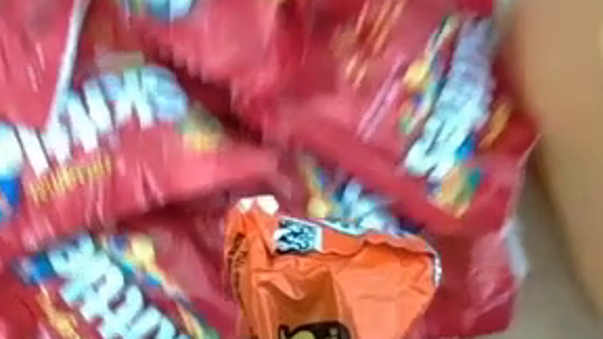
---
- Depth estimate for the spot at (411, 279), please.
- Approximately 104mm
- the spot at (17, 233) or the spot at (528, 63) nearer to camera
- The spot at (17, 233)
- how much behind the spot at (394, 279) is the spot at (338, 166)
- Approximately 62mm
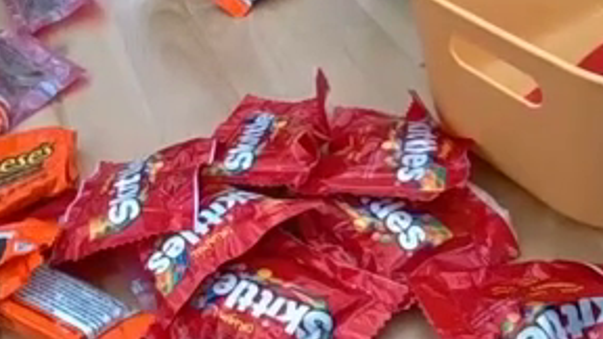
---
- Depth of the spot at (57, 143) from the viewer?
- Approximately 345mm
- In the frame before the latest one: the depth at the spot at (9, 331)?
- Approximately 148mm
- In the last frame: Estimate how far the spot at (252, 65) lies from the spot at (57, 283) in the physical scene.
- Approximately 180mm
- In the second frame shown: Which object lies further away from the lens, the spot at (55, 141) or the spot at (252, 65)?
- The spot at (252, 65)
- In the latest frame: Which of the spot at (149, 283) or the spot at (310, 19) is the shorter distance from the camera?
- The spot at (149, 283)
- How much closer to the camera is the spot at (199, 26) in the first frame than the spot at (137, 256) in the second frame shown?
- 121mm
